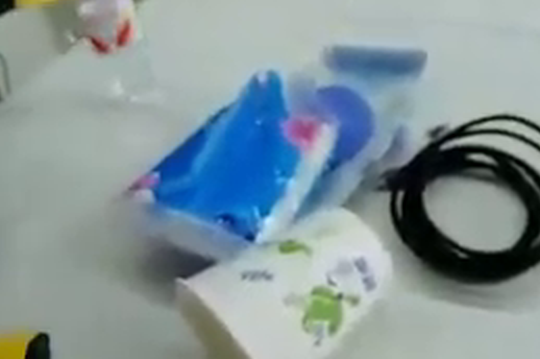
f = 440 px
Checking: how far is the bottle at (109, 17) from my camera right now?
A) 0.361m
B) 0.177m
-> A
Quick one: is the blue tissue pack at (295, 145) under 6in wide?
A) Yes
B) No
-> A
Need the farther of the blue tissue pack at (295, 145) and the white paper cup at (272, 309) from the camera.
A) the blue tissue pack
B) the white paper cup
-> A
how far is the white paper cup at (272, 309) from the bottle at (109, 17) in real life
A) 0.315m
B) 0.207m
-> A
